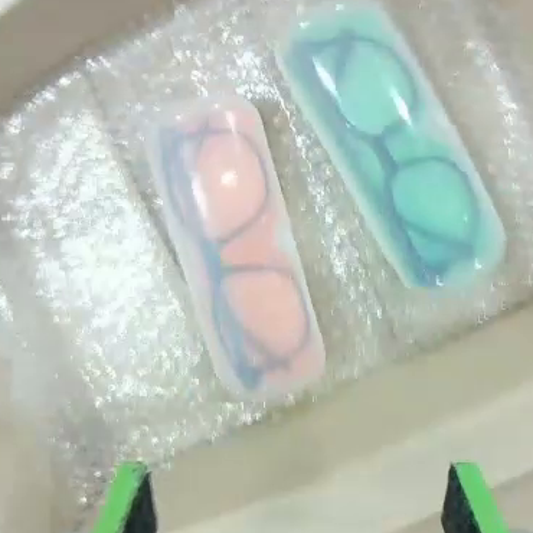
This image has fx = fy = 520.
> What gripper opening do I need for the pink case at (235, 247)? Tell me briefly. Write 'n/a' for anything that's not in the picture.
About 2.6 inches, judging by the image.
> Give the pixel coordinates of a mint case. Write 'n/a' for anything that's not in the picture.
(393, 146)
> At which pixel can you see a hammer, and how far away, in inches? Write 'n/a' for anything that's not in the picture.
n/a
